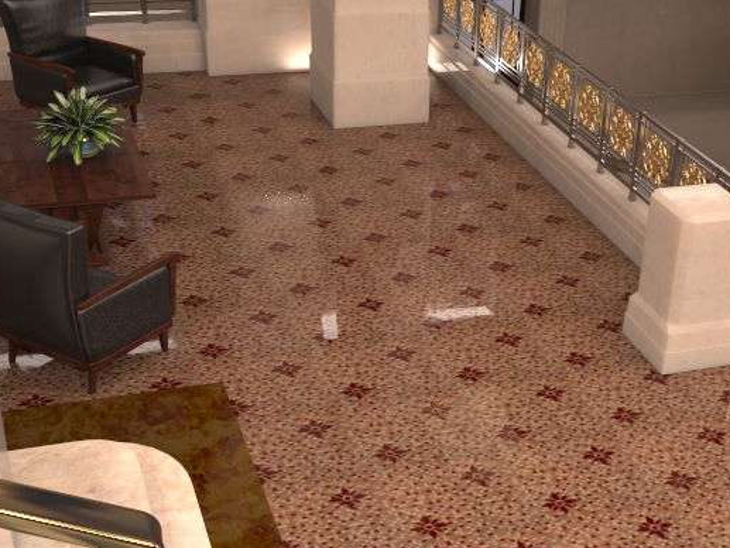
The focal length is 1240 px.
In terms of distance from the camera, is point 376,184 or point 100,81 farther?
point 100,81

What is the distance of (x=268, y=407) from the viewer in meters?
5.68

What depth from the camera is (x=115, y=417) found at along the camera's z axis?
5600 millimetres

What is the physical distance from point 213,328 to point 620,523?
7.90 feet

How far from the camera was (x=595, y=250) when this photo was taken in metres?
7.24

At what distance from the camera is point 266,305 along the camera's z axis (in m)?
6.57

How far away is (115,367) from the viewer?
5.98m

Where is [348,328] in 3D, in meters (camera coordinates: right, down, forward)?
(-0.08, 0.28, 6.36)

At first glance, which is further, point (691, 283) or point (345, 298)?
point (345, 298)

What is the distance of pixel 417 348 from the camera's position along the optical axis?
6179 mm

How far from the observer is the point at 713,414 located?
563 cm

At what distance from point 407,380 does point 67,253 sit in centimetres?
163

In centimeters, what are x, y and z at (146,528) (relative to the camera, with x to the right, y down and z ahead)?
(-60, 70, 343)

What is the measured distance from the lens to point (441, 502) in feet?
16.5

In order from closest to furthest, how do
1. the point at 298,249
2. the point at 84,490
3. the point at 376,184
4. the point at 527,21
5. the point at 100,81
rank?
the point at 84,490 → the point at 298,249 → the point at 376,184 → the point at 100,81 → the point at 527,21

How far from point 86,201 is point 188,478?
2039 millimetres

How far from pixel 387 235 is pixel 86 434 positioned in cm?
250

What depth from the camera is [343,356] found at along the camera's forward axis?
20.0ft

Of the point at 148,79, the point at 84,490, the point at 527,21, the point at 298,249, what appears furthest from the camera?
the point at 527,21

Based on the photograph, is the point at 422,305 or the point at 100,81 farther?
the point at 100,81

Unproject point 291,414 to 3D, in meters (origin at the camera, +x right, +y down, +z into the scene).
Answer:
(-0.33, 0.63, 5.62)

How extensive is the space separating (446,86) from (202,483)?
5.45 m

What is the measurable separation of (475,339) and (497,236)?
1280mm
